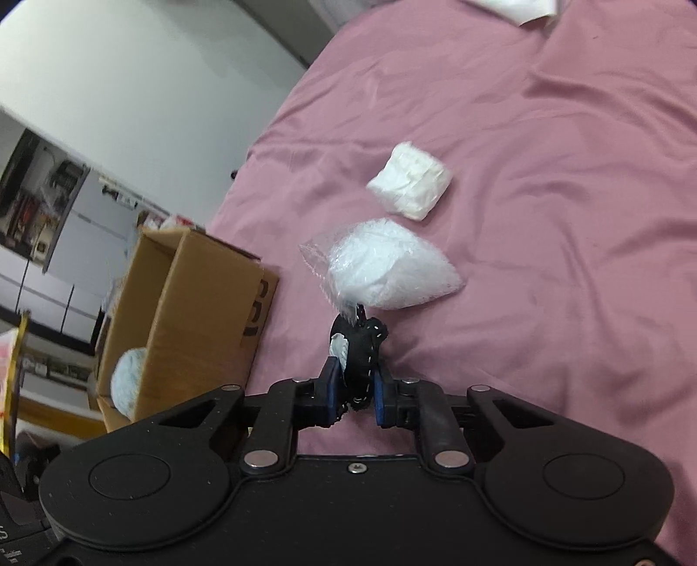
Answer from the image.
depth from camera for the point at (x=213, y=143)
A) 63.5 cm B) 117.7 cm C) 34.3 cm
B)
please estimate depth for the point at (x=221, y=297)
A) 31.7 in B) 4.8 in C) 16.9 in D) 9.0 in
D)
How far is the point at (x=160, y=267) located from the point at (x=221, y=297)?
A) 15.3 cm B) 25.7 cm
A)
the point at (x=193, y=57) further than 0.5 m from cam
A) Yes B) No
A)
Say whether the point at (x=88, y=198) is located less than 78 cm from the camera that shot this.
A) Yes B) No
B)
